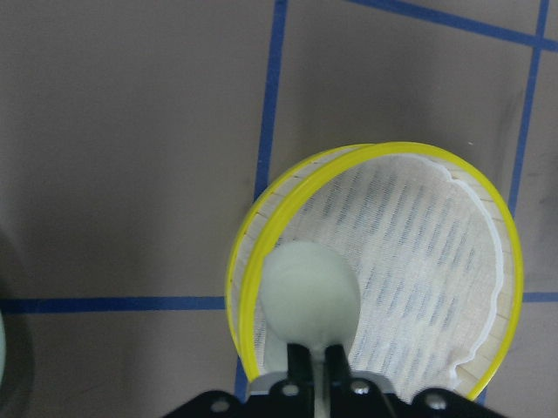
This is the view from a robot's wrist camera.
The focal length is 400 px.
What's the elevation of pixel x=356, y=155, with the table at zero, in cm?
Its height is 5.9 cm.

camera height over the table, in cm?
The camera is at 29.1 cm.

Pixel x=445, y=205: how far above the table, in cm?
It's 3.8 cm up.

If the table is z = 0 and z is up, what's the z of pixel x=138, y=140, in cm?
It's 0.0 cm up.

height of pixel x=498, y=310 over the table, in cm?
It's 6.7 cm up.

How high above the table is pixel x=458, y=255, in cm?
It's 4.1 cm up.

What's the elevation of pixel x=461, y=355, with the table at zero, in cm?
It's 5.5 cm up.

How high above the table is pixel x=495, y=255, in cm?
It's 6.0 cm up.

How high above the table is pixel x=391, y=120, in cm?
Its height is 0.0 cm.

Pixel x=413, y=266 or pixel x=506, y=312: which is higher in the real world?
Pixel x=506, y=312 is higher.

